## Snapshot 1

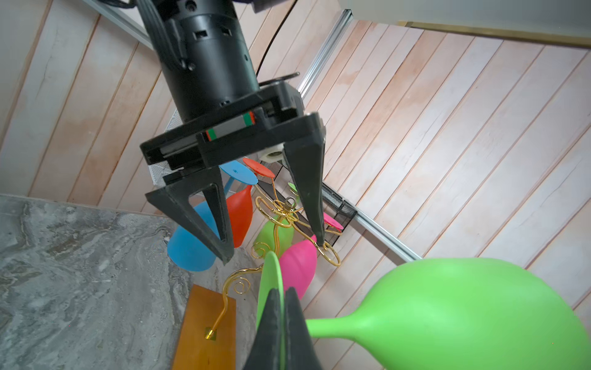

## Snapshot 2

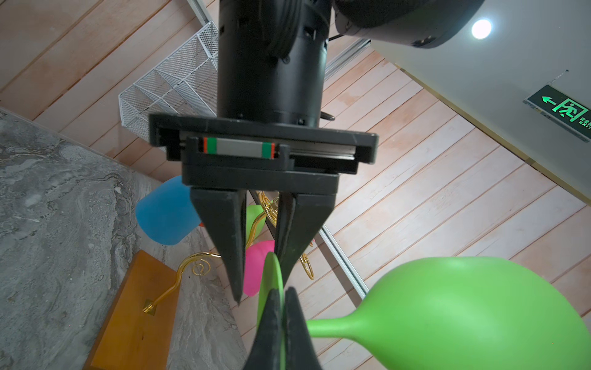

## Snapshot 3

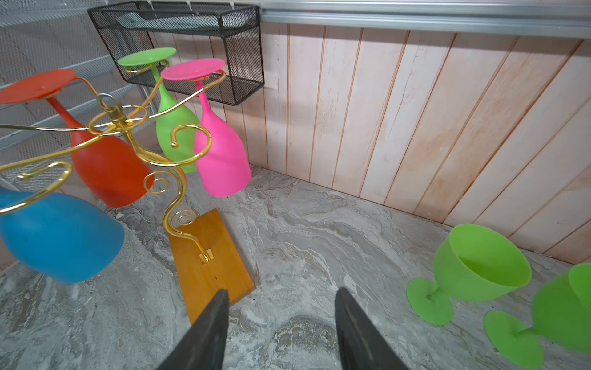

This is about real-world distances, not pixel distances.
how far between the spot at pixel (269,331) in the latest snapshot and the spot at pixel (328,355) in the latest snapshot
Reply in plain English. Roughly 10.1 cm.
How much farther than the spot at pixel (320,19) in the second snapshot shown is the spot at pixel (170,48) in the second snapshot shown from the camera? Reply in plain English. Just about 44.8 cm.
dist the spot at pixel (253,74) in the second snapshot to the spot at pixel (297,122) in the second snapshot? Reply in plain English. I get 2.6 cm.
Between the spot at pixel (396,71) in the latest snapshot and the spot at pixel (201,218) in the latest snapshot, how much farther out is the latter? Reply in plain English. The gap is 12.4 cm.
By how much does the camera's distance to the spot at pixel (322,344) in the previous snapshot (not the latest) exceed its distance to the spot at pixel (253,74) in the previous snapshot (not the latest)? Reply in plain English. That's about 48.7 cm.
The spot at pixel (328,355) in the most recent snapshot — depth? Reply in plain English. 33.1 cm, roughly.
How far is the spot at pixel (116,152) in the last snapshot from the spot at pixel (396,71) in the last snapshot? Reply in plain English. My estimate is 48.5 cm.
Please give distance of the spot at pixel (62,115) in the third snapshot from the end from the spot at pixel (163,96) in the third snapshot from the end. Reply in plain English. approx 22.4 cm
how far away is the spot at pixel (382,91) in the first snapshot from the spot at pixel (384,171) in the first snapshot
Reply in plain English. Looks like 26.5 cm.
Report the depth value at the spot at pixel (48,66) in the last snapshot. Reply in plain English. The camera is 48.0 cm from the spot at pixel (48,66) in the last snapshot.
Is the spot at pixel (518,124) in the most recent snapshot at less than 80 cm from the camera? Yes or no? yes
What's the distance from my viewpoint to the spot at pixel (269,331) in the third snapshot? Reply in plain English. Roughly 35.8 cm from the viewpoint.
